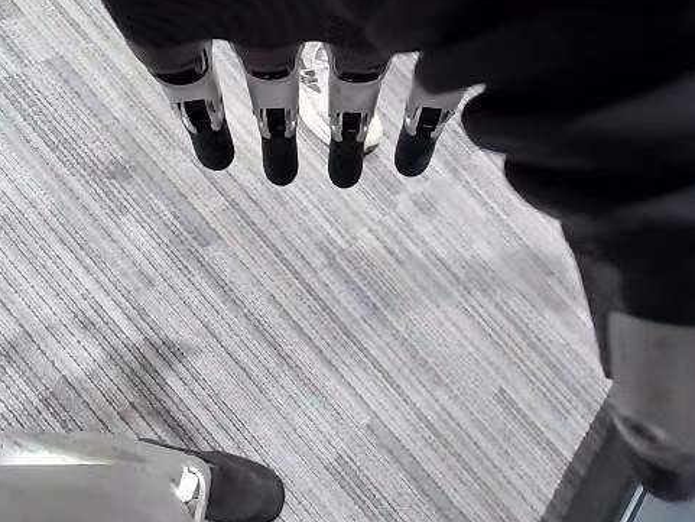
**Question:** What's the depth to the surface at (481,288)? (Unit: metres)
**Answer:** The depth is 0.698m.

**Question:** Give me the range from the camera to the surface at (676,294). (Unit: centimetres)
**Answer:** Approximately 7.2cm.

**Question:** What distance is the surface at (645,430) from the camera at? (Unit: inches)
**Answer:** About 3.7in.

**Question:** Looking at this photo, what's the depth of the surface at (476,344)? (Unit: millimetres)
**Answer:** About 659mm.

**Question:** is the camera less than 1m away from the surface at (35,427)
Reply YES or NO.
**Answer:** YES

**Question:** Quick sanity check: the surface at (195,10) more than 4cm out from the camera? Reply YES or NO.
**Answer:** YES

